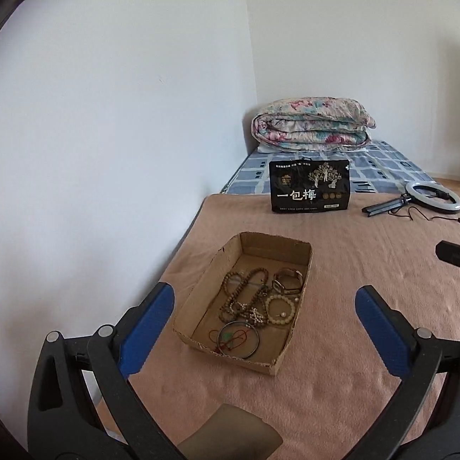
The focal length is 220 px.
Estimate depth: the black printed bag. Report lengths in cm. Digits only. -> 60.7
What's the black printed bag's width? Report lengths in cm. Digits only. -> 15.2
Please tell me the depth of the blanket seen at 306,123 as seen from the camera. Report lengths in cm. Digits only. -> 115.1
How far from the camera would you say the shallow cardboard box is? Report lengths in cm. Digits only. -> 49.0
